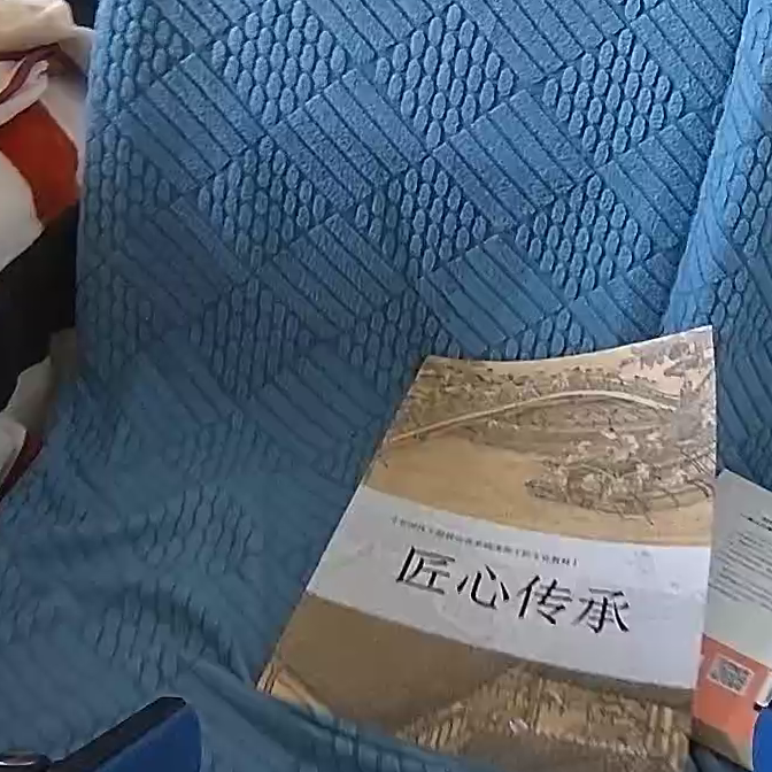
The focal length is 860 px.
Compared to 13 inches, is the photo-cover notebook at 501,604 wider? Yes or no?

no

